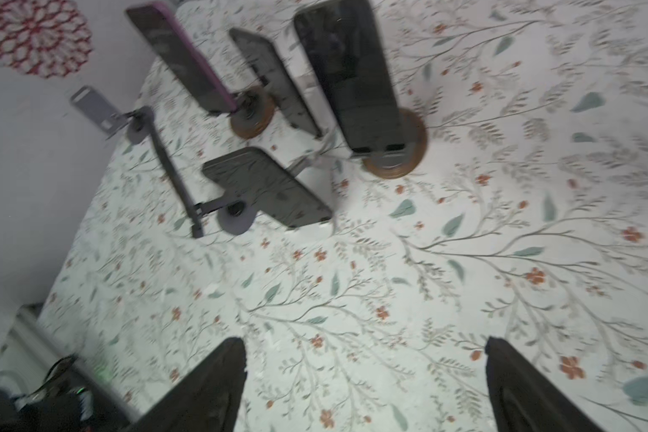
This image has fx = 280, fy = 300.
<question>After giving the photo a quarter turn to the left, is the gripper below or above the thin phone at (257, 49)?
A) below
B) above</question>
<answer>B) above</answer>
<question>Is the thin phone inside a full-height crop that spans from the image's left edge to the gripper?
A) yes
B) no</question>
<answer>A) yes</answer>
